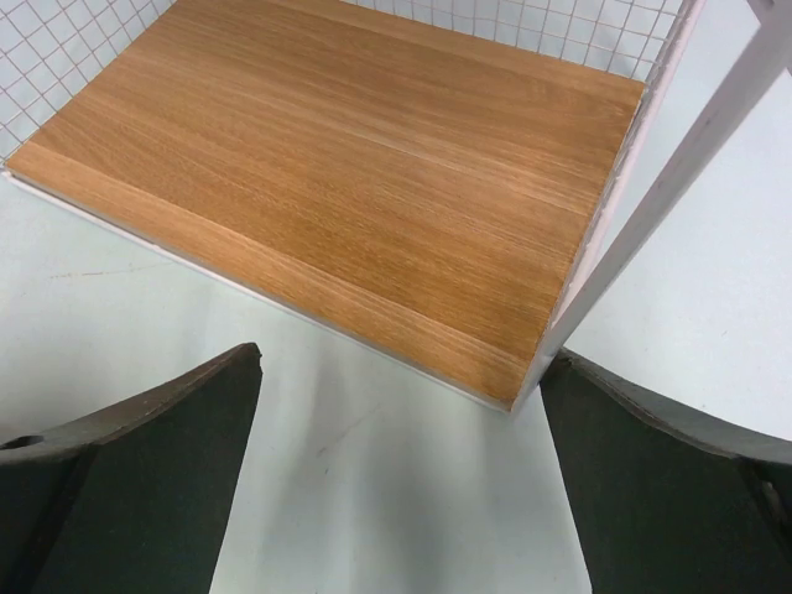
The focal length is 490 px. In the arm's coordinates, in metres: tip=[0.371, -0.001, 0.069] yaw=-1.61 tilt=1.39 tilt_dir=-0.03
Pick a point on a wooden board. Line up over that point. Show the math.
Wooden board: pixel (391, 173)
Going straight down, the gripper lands at: (409, 404)
Offset right in the picture ≈ -0.006 m
Offset up in the picture ≈ 0.111 m
Picture right, in the arm's axes = (cos(yaw), sin(yaw)) = (cos(-1.61), sin(-1.61)) = (-0.039, -0.999)
Picture up, in the arm's axes = (-sin(yaw), cos(yaw)) = (0.999, -0.039)
Move = offset right × picture right + offset up × picture up = -0.006 × (-0.039, -0.999) + 0.111 × (0.999, -0.039) = (0.111, 0.002) m
New position = tip + move = (0.371, -0.001) + (0.111, 0.002) = (0.482, 0.001) m
Distance to move = √(0.111² + 0.002²) = 0.111 m
Already lined up (within 0.02 m)? 0.111 ≥ 0.02, so no
